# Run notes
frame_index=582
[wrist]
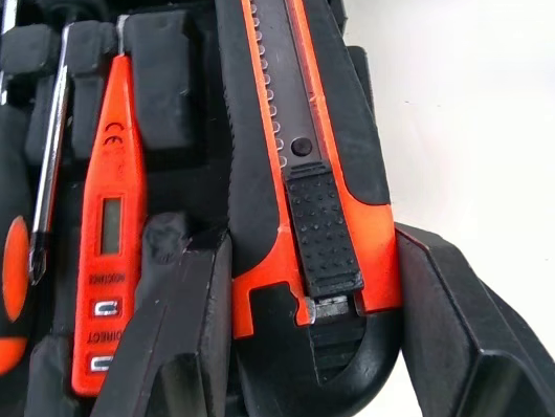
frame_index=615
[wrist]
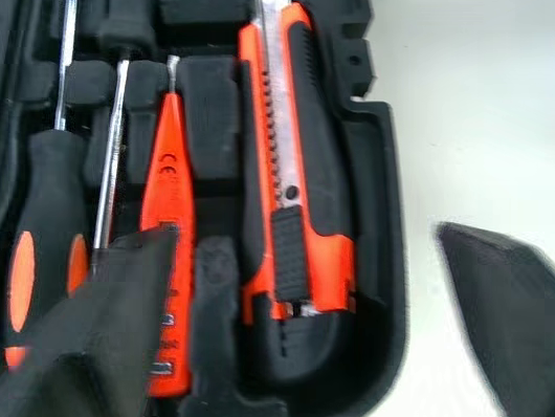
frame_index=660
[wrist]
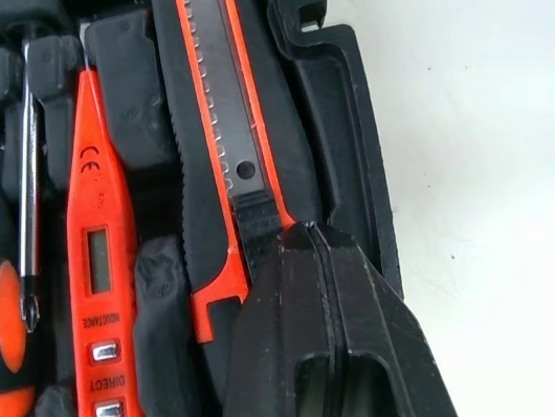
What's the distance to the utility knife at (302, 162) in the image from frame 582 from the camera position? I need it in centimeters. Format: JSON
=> {"estimate_cm": 9.2}
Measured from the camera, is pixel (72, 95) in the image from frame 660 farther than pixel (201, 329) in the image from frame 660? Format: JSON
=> {"estimate": true}
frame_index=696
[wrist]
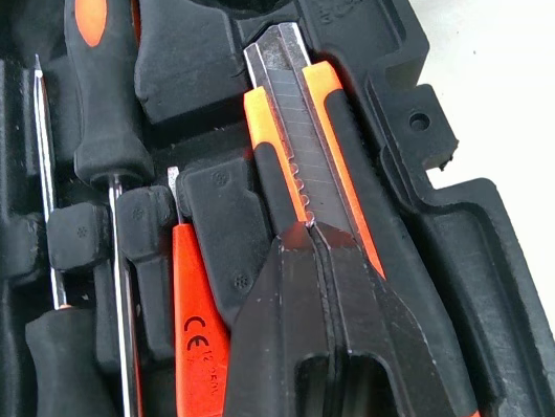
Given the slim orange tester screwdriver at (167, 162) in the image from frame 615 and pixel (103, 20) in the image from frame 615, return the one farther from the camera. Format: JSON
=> {"estimate": "pixel (103, 20) in the image from frame 615"}
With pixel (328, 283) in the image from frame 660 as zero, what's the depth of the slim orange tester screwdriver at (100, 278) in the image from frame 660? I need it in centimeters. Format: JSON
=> {"estimate_cm": 3.7}
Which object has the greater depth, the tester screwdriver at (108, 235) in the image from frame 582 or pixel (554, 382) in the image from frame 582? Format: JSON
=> {"estimate": "tester screwdriver at (108, 235) in the image from frame 582"}
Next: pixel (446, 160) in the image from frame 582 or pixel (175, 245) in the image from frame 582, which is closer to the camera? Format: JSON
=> {"estimate": "pixel (175, 245) in the image from frame 582"}
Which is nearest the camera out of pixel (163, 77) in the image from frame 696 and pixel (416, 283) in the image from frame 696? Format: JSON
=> {"estimate": "pixel (416, 283) in the image from frame 696"}
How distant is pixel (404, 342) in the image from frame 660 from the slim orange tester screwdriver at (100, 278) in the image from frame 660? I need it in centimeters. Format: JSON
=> {"estimate_cm": 8.0}
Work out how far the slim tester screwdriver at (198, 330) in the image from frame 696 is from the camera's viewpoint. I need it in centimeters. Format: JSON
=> {"estimate_cm": 10.6}
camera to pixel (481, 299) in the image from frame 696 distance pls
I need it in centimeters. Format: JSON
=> {"estimate_cm": 9.4}
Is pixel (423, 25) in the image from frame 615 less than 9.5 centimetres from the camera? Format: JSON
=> {"estimate": false}
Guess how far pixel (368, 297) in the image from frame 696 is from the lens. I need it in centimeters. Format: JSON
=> {"estimate_cm": 7.0}
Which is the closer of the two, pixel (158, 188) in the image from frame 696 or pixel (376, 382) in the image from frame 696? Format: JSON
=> {"estimate": "pixel (376, 382) in the image from frame 696"}
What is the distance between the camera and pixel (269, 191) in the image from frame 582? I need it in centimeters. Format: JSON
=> {"estimate_cm": 9.0}
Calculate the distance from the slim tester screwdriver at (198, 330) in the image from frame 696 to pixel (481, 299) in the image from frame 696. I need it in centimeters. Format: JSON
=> {"estimate_cm": 6.9}
